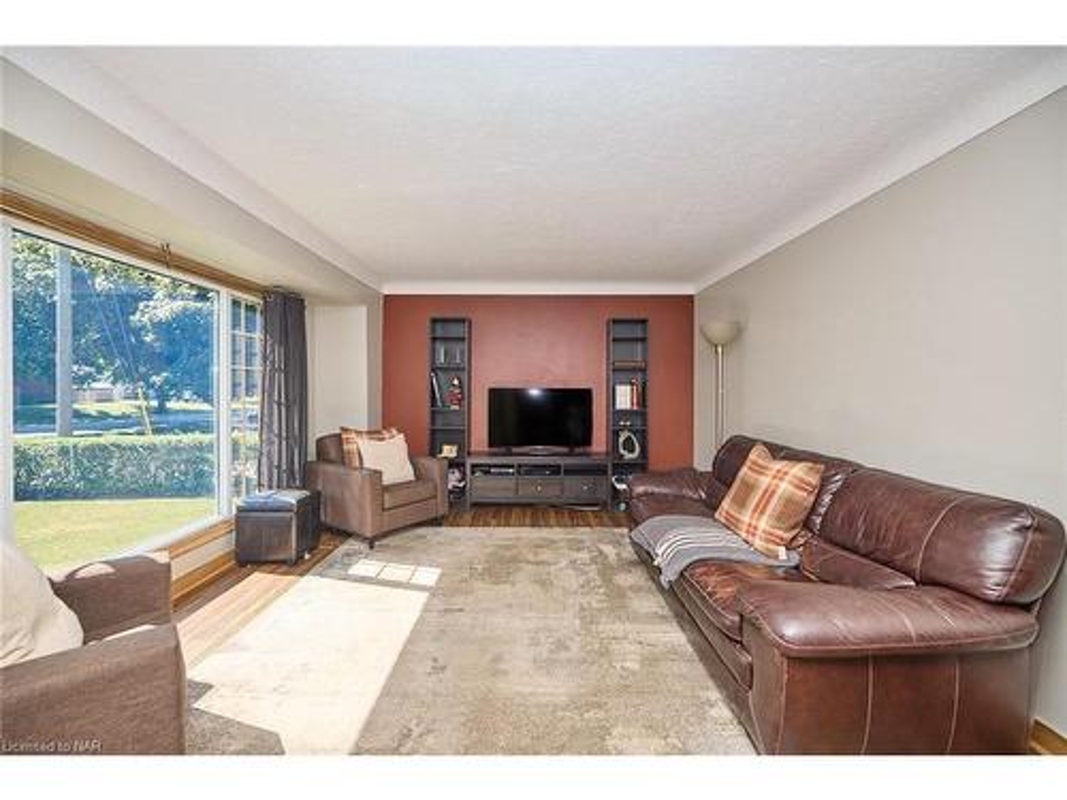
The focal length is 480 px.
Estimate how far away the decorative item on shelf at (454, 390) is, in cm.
530.9
